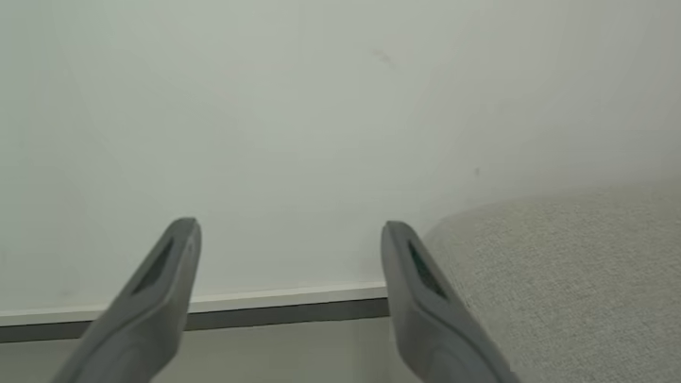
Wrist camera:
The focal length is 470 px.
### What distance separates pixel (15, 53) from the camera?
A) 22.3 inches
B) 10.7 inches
A

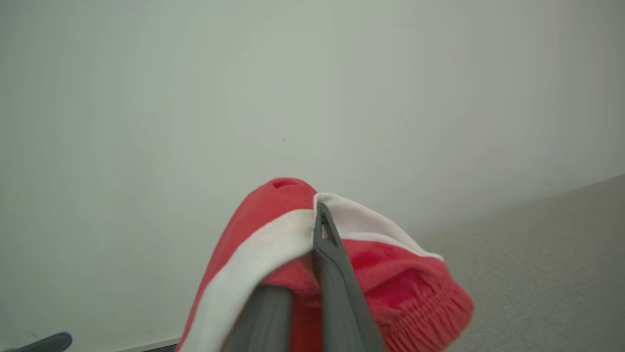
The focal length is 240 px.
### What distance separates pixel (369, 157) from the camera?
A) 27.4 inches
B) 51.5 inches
A

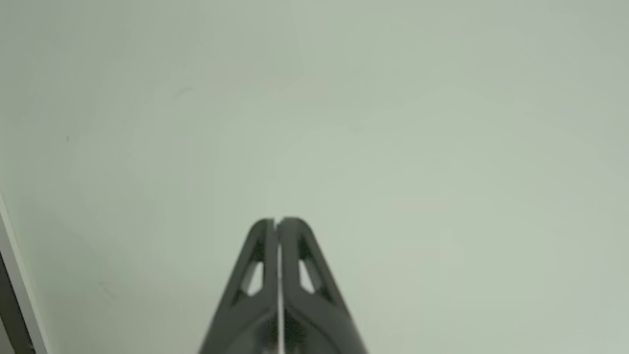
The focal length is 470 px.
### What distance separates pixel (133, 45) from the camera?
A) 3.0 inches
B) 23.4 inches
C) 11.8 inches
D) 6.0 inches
B

